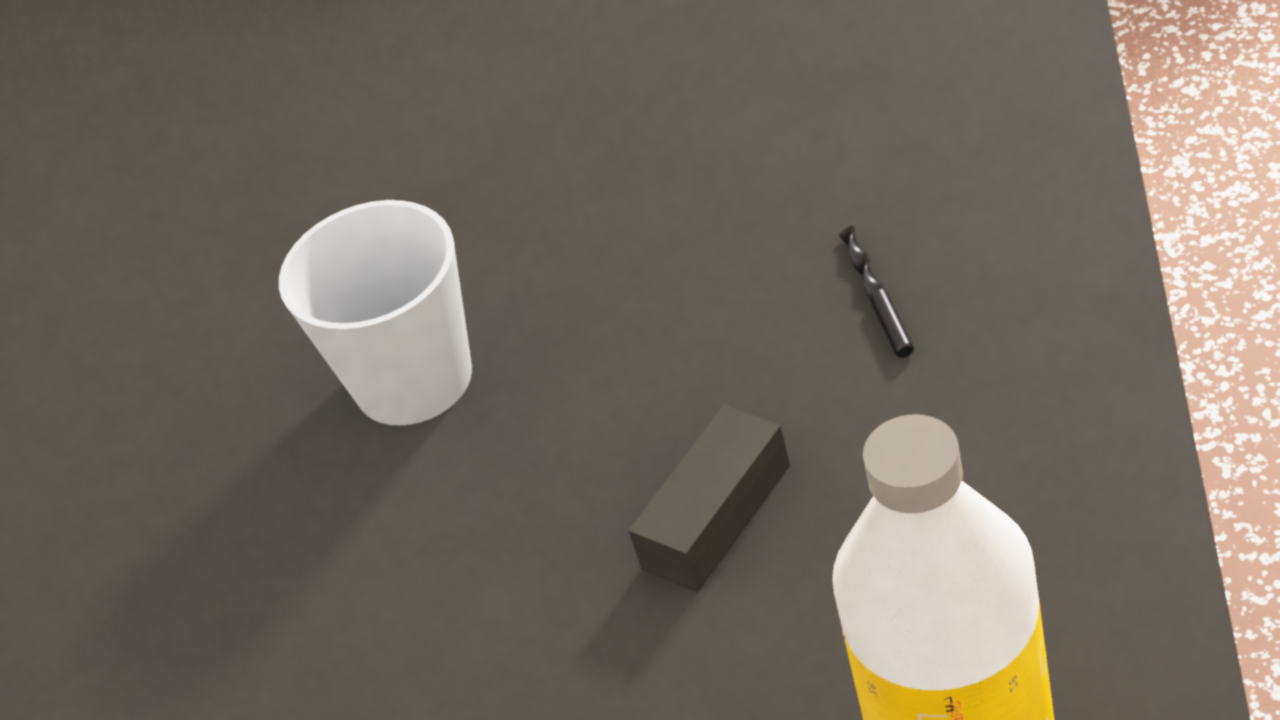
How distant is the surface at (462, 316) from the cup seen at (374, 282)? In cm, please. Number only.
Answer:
5.4
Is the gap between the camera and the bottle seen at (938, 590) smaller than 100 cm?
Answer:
yes
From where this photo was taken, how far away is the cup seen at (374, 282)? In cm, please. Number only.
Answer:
106.9
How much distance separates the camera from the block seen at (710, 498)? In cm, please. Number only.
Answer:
95.1
